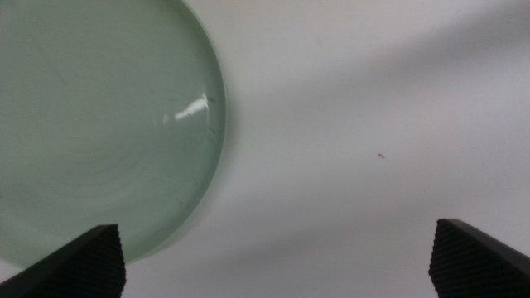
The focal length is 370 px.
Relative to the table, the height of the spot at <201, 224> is 0.0cm.
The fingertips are 10.7cm off the table.
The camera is 22.5cm above the table.
